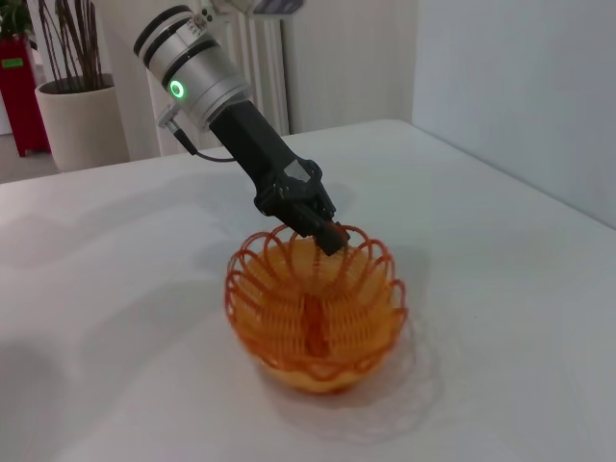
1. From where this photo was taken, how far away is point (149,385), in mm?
About 392mm
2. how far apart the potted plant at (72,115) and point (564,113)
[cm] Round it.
About 155cm
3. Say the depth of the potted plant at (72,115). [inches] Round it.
About 69in
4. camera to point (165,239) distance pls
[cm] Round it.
About 58cm
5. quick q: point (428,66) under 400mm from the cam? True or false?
False
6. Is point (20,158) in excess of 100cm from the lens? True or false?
True
